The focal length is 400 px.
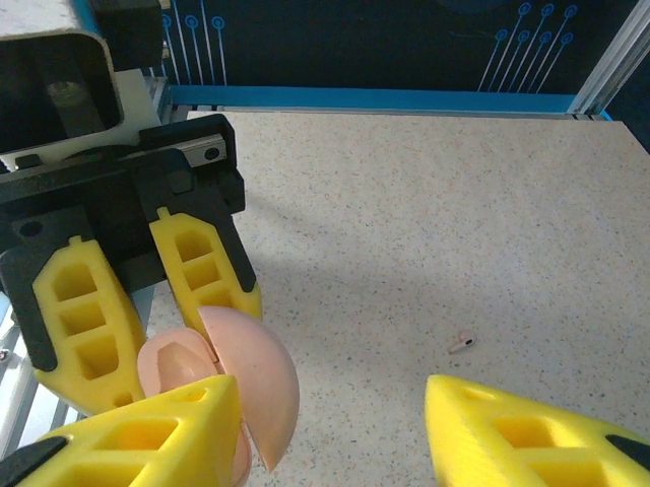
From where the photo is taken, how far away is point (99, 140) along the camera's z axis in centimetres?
14.0

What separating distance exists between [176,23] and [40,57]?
57.2 centimetres

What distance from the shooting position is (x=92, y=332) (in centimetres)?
11.2

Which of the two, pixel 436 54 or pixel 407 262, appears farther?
pixel 436 54

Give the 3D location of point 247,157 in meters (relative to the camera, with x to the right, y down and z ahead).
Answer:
(-0.106, -0.120, 0.530)

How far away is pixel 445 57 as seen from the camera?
64.0 cm

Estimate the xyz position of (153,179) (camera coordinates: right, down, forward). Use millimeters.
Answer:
(-58, -23, 133)

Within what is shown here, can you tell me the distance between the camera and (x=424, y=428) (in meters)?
0.348

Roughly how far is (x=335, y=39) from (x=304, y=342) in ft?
1.519

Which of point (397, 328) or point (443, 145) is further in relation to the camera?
point (443, 145)

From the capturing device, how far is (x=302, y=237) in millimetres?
460

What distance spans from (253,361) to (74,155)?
98 mm

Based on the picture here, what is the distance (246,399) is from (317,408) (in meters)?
0.269

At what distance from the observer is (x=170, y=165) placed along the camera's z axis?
0.136m

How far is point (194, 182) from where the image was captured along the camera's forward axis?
5.35 inches

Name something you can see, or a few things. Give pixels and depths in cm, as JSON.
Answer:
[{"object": "desk", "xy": [457, 203], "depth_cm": 51.4}]

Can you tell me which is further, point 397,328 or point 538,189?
point 538,189

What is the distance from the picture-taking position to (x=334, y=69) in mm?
639
